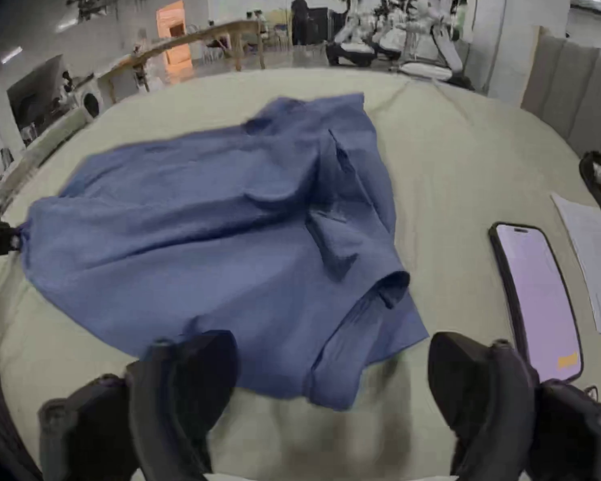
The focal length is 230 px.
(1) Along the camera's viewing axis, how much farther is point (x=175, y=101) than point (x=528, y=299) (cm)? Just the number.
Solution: 44.6
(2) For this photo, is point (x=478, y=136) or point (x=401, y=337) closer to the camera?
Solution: point (x=401, y=337)
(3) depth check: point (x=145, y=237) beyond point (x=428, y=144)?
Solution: no
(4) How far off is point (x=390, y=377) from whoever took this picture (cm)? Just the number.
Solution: 11.3
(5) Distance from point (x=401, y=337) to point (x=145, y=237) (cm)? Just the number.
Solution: 23.7
